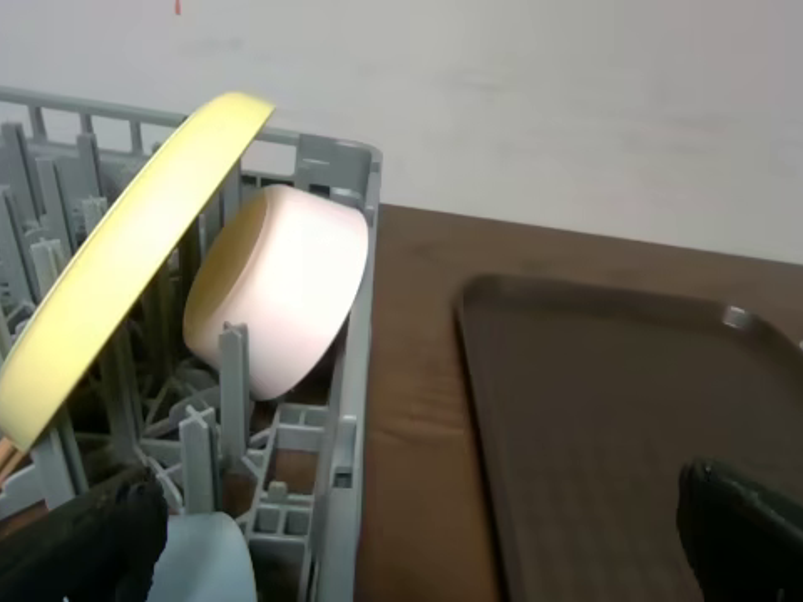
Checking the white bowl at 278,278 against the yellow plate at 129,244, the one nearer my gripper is the yellow plate.
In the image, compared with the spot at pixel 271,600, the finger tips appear higher.
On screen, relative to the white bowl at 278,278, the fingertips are lower.
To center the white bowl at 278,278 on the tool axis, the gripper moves 6.4 cm left and 3.2 cm down.
